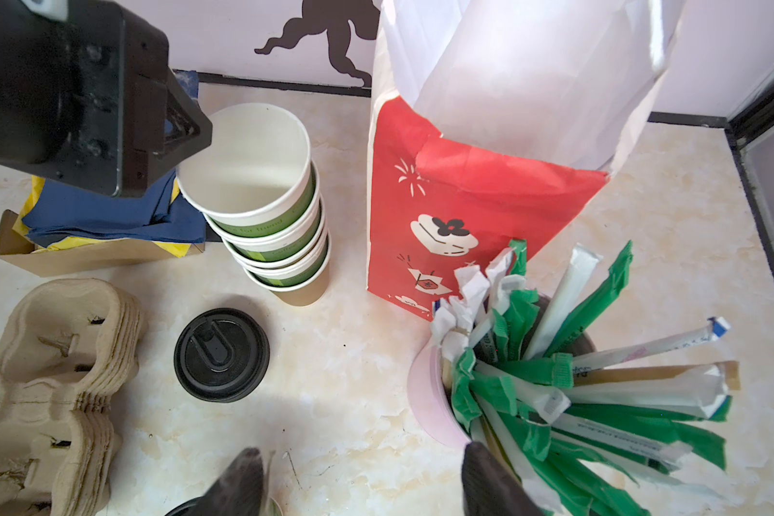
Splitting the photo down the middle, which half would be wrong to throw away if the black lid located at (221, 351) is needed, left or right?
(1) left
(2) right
(1) left
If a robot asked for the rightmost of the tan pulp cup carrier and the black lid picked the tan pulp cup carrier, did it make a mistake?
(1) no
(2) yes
(2) yes
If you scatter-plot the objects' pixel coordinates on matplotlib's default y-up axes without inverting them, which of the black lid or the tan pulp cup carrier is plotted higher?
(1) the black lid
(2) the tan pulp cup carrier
(2) the tan pulp cup carrier
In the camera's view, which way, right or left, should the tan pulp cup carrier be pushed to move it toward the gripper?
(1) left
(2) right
(2) right
